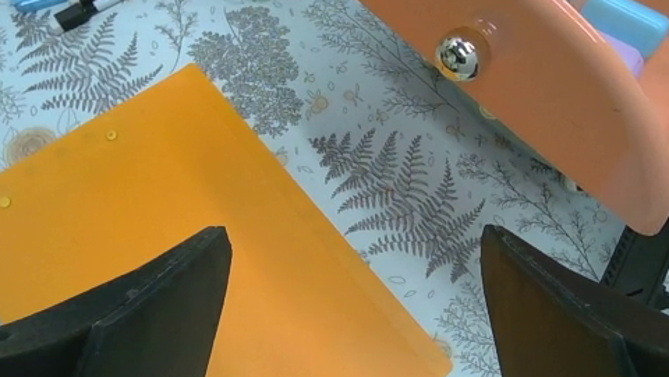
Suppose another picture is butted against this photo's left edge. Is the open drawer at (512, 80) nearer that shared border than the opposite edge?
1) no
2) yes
1
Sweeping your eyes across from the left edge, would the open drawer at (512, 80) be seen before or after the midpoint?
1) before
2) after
2
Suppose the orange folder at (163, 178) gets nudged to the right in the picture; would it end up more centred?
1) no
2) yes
2
